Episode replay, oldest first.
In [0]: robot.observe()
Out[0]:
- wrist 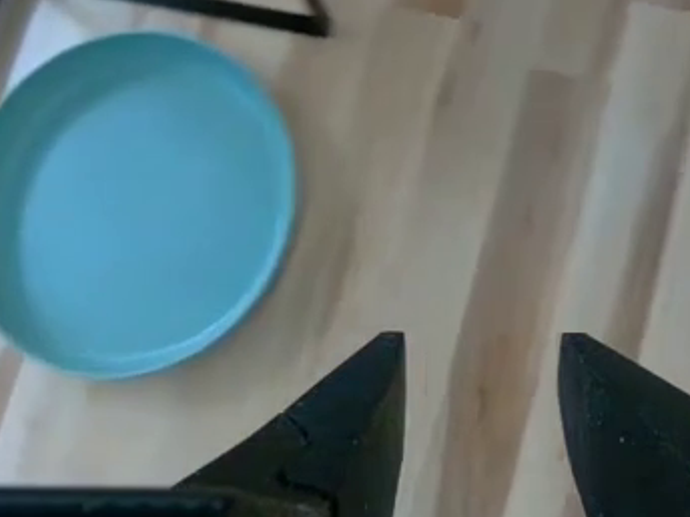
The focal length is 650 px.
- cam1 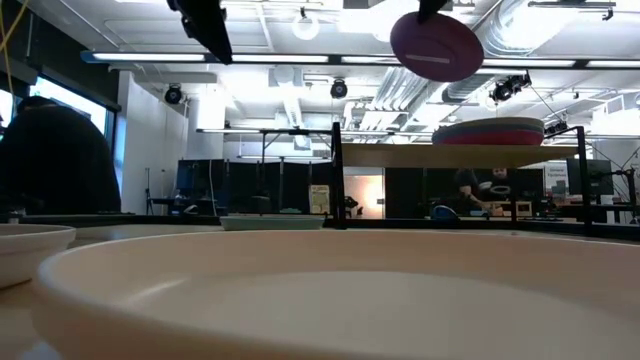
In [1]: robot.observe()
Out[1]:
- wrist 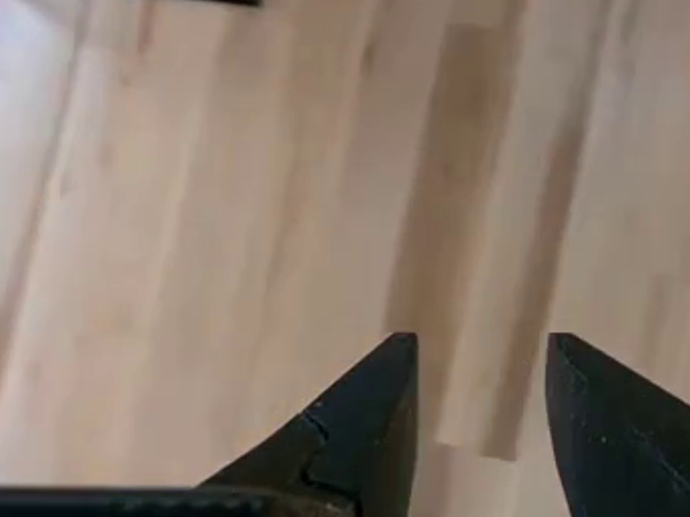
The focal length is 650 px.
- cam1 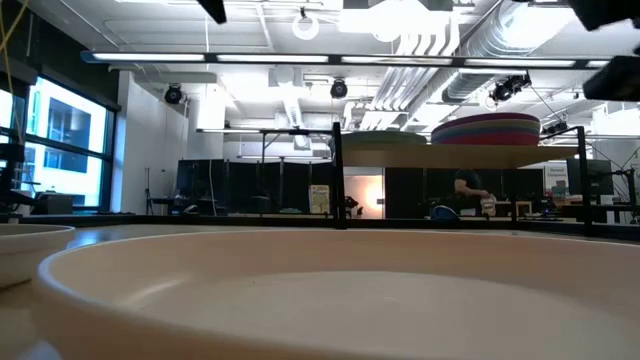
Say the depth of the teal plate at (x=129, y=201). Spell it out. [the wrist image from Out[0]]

three hundred seventy-five millimetres

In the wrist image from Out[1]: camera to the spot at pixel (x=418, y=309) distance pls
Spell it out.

three hundred fifty-seven millimetres

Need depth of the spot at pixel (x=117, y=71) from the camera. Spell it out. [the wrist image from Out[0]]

three hundred eighty-two millimetres

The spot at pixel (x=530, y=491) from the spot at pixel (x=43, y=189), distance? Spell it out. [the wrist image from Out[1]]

three hundred forty millimetres

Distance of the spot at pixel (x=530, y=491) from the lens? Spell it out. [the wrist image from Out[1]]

three hundred thirty-five millimetres

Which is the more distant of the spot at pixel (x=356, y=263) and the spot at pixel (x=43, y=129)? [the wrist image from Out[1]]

the spot at pixel (x=43, y=129)

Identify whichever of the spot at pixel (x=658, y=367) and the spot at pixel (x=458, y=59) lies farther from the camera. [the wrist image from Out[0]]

the spot at pixel (x=458, y=59)

